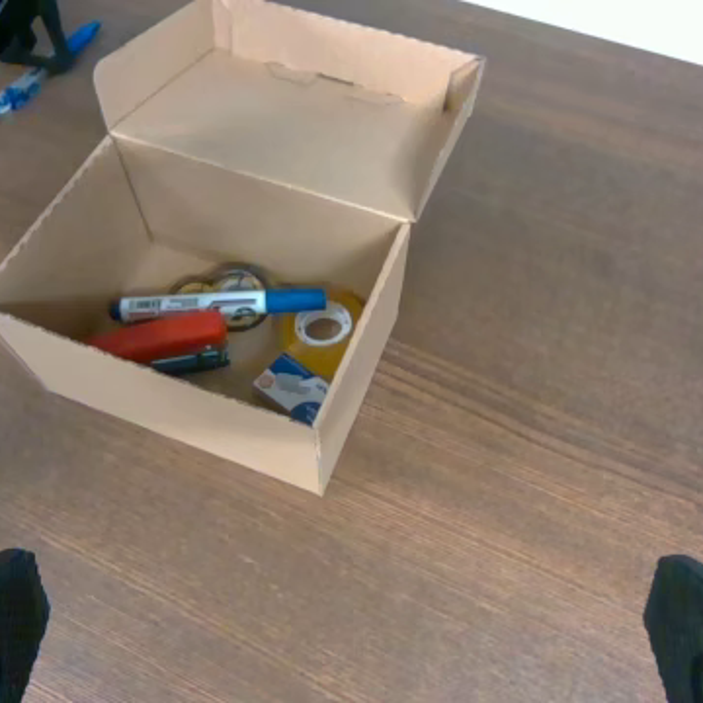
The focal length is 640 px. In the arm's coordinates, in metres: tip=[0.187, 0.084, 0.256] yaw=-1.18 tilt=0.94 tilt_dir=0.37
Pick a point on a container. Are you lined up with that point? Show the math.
Container: pixel (198, 422)
Where the gripper would land if it went straight down: (339, 670)
Error right in the image ≈ -0.077 m
Error up in the image ≈ 0.117 m
Image right, in the arm's axes = (cos(yaw), sin(yaw)) = (cos(-1.18), sin(-1.18)) = (0.381, -0.925)
Image up, in the arm's axes = (-sin(yaw), cos(yaw)) = (0.925, 0.381)
Move = error right · image right + error up · image up = -0.077 · (0.381, -0.925) + 0.117 · (0.925, 0.381) = (0.079, 0.116) m
Target = tip + move = (0.187, 0.084) + (0.079, 0.116) = (0.266, 0.200) m
Distance to move = √(0.079² + 0.116²) = 0.140 m
Lined up (within 0.02 m)? 0.140 ≥ 0.02, so no
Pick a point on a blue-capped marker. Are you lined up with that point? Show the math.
Blue-capped marker: pixel (217, 305)
Where the gripper would land if it went straight down: (339, 670)
Error right in the image ≈ -0.080 m
Error up in the image ≈ 0.206 m
Image right, in the arm's axes = (cos(yaw), sin(yaw)) = (cos(-1.18), sin(-1.18)) = (0.381, -0.925)
Image up, in the arm's axes = (-sin(yaw), cos(yaw)) = (0.925, 0.381)
Move = error right · image right + error up · image up = -0.080 · (0.381, -0.925) + 0.206 · (0.925, 0.381) = (0.160, 0.152) m
Target = tip + move = (0.187, 0.084) + (0.160, 0.152) = (0.347, 0.236) m
Distance to move = √(0.160² + 0.152²) = 0.221 m
Lined up (within 0.02 m)? 0.221 ≥ 0.02, so no
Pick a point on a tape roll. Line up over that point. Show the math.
Tape roll: pixel (321, 321)
Where the gripper would land if it went straight down: (339, 670)
Error right in the image ≈ -0.014 m
Error up in the image ≈ 0.205 m
Image right, in the arm's axes = (cos(yaw), sin(yaw)) = (cos(-1.18), sin(-1.18)) = (0.381, -0.925)
Image up, in the arm's axes = (-sin(yaw), cos(yaw)) = (0.925, 0.381)
Move = error right · image right + error up · image up = -0.014 · (0.381, -0.925) + 0.205 · (0.925, 0.381) = (0.184, 0.091) m
Target = tip + move = (0.187, 0.084) + (0.184, 0.091) = (0.371, 0.175) m
Distance to move = √(0.184² + 0.091²) = 0.205 m
Lined up before moving (within 0.02 m)? 0.205 ≥ 0.02, so no
